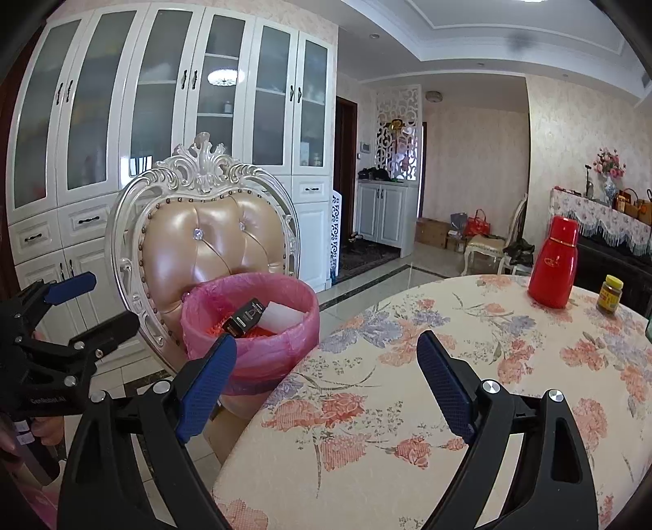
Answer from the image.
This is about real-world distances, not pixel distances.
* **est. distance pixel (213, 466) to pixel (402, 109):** 407 cm
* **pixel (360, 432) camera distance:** 23 cm
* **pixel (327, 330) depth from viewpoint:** 174 cm
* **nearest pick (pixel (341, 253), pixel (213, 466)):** pixel (213, 466)
